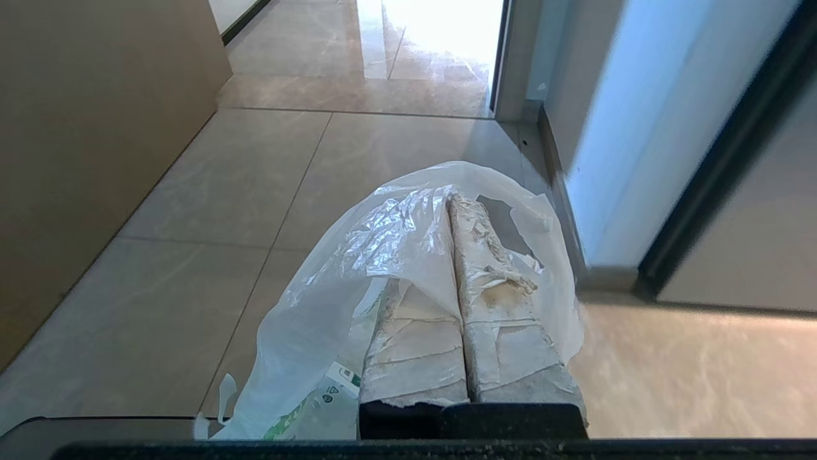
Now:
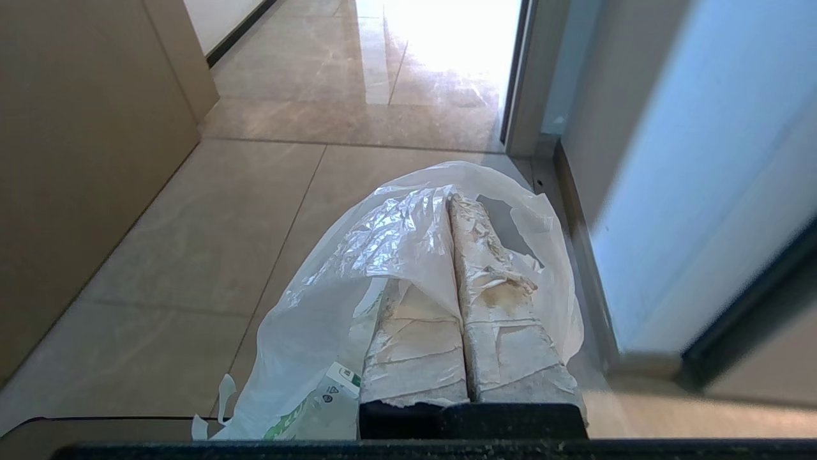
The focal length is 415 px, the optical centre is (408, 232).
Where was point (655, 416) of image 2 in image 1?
[616, 320]
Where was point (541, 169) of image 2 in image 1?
[526, 132]
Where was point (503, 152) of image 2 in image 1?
[492, 118]
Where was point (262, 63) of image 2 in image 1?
[270, 44]
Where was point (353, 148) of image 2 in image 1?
[356, 115]
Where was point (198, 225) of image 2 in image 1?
[219, 178]
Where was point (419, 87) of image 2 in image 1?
[417, 64]
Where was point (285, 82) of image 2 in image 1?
[292, 60]
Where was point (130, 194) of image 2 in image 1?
[159, 150]
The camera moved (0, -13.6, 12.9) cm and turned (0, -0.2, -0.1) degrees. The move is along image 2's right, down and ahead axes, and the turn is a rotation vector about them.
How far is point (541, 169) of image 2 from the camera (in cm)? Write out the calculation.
Match in image 1: (526, 132)
Lens distortion: small
Without the rotation = (526, 132) rotated by (0, 0.2, 0.1) degrees = (528, 132)
Disparity in y = 132 - 169 = -37 px
Pixels from centre = 132 - 232 = -100 px
Depth = (focal length · move down - pixels from centre · move ahead) / disparity = (415 · (-13.6) - (-100) · 12.9) / (-37) = (-5644 - (-1290)) / (-37) = -4354 / (-37) = 117.7 cm
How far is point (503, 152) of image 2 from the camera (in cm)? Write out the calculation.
Match in image 1: (492, 118)
Lens distortion: small
Without the rotation = (492, 118) rotated by (0, 0.2, 0.1) degrees = (494, 118)
Disparity in y = 118 - 152 = -34 px
Pixels from centre = 118 - 232 = -114 px
Depth = (focal length · move down - pixels from centre · move ahead) / disparity = (415 · (-13.6) - (-114) · 12.9) / (-34) = (-5644 - (-1470.6)) / (-34) = -4173.4 / (-34) = 122.7 cm
